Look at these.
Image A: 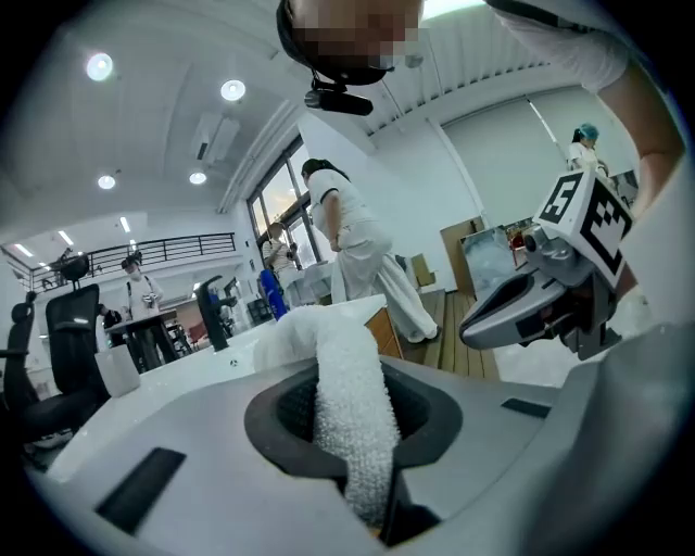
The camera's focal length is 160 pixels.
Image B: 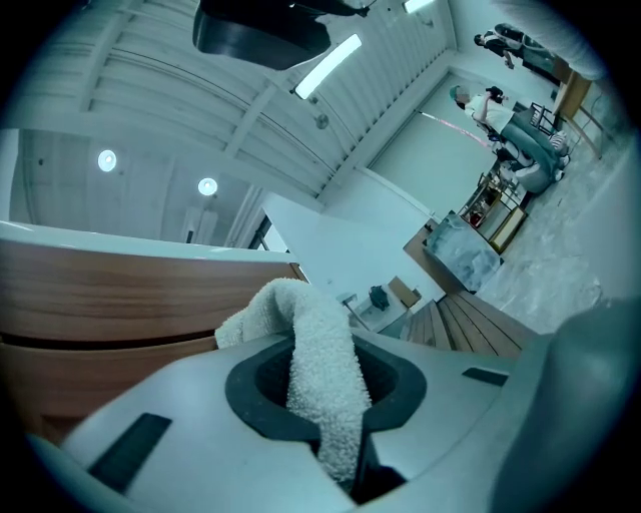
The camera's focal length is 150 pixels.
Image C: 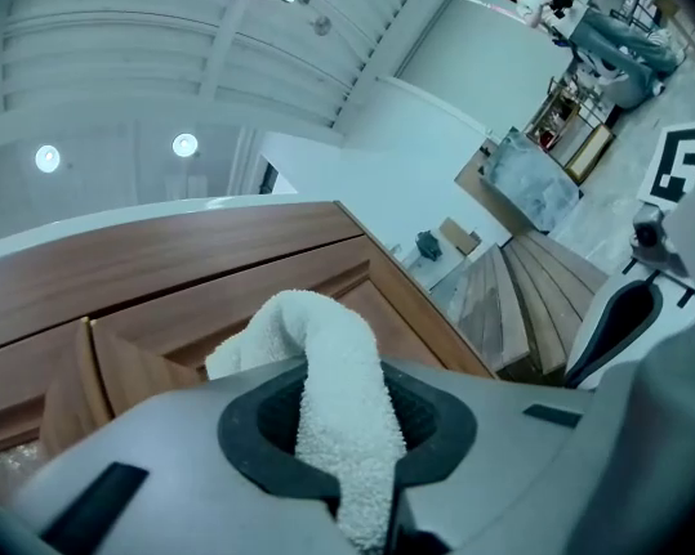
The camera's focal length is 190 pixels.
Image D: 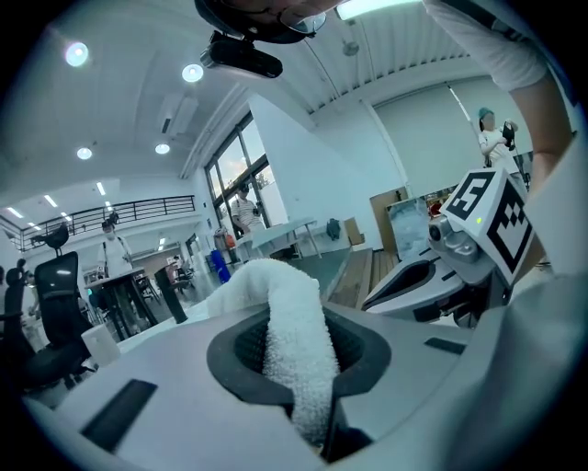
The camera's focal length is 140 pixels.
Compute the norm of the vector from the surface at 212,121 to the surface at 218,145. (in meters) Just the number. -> 1.20
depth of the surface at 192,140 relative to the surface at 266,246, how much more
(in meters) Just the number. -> 2.52
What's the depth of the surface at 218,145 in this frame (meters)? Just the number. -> 4.81
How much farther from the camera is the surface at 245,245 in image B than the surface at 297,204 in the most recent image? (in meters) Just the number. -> 2.64
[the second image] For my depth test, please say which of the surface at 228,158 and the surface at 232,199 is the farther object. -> surface at 232,199
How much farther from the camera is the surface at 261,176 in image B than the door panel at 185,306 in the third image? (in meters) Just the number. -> 1.93
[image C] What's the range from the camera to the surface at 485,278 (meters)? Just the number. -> 1.32
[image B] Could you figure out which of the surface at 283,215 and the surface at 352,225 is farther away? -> surface at 283,215
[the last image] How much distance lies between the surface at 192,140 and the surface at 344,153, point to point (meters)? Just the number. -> 6.28
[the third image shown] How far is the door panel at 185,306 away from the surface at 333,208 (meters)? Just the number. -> 0.22
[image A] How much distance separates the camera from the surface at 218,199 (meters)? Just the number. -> 5.72
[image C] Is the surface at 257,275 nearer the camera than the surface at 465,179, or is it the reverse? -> surface at 257,275
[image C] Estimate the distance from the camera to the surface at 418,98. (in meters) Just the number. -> 1.88
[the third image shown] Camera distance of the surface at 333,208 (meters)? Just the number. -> 0.26
